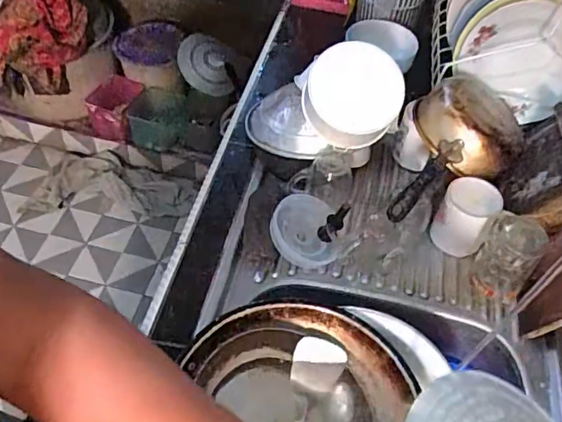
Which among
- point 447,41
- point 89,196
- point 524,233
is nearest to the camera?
point 524,233

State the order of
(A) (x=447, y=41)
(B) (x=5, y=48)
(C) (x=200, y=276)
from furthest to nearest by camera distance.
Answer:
(B) (x=5, y=48) → (A) (x=447, y=41) → (C) (x=200, y=276)

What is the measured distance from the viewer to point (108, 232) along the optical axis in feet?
6.118

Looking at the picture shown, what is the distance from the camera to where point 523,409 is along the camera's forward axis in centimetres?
44.5

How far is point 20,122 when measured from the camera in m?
2.134

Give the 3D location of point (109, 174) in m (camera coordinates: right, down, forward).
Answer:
(-0.658, -0.139, 2.002)

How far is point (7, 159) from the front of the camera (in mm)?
2051

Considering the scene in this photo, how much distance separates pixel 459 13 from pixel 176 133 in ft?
4.147

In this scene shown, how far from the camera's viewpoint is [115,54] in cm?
203.9

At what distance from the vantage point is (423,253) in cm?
85.3

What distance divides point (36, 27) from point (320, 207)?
1409 mm

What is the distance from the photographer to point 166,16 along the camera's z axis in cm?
203.7

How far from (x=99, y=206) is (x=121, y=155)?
25.9 centimetres

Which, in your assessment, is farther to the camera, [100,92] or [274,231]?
[100,92]

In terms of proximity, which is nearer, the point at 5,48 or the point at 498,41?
the point at 498,41

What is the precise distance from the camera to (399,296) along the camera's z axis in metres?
0.771

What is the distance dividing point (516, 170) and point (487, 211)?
0.414 feet

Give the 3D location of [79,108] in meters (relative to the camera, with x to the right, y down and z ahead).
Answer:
(-0.777, -0.393, 2.005)

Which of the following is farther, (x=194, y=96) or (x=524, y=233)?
(x=194, y=96)

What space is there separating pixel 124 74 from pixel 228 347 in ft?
5.396

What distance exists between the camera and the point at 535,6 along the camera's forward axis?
0.835 metres

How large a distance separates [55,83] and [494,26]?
1.590 m

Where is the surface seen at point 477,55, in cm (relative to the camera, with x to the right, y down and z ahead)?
(34.0, -26.9, 90.1)
